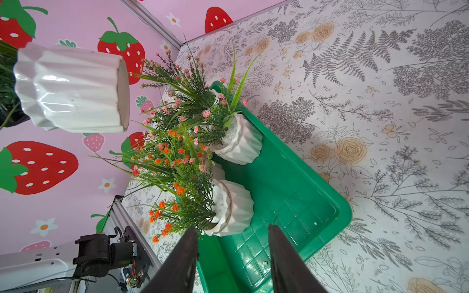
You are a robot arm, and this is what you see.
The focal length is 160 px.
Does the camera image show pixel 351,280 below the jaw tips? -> yes
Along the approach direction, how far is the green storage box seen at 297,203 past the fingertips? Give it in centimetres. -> 14
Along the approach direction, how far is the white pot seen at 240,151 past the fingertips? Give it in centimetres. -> 20
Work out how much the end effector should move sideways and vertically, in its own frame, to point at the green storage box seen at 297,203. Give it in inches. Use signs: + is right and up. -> 4, -5
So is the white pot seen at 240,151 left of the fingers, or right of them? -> right
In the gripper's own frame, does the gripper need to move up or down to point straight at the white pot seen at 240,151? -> down
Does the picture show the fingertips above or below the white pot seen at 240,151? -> below
